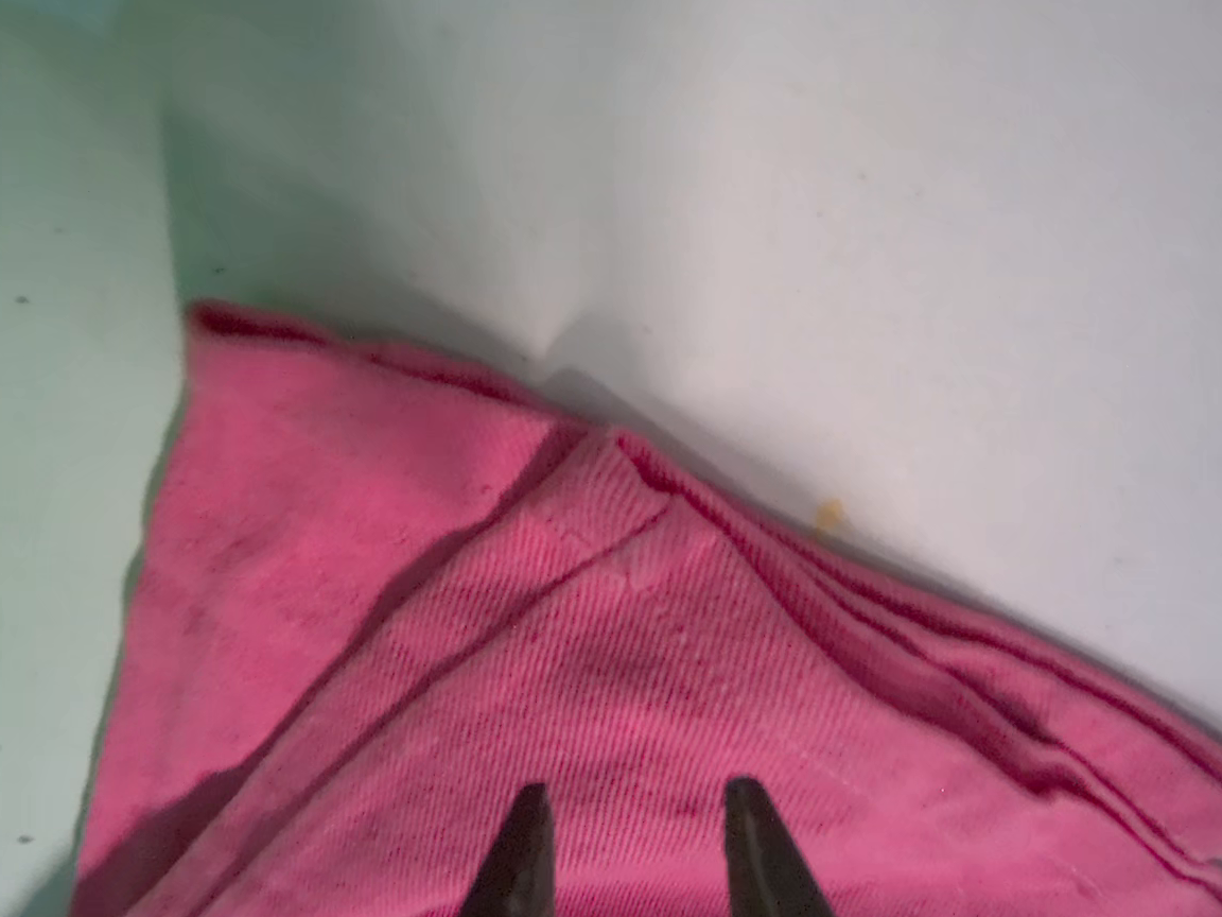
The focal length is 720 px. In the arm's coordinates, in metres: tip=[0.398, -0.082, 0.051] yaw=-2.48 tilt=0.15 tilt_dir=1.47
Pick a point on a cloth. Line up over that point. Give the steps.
Cloth: at (454, 602)
Spot straight below the gripper: (639, 606)
Gap right in the picture ≈ -0.034 m
Gap up in the picture ≈ -0.006 m
Picture right, in the arm's axes = (cos(yaw), sin(yaw)) = (cos(-2.48), sin(-2.48)) = (-0.789, -0.614)
Picture up, in the arm's axes = (-sin(yaw), cos(yaw)) = (0.614, -0.789)
Move = gap right × picture right + gap up × picture up = -0.034 × (-0.789, -0.614) + (-0.006) × (0.614, -0.789) = (0.023, 0.026) m
New position = tip + move = (0.398, -0.082) + (0.023, 0.026) = (0.421, -0.056) m
Length of the move = √(0.023² + 0.026²) = 0.035 m
Lined up to begin with (within 0.02 m)? 0.035 ≥ 0.02, so no
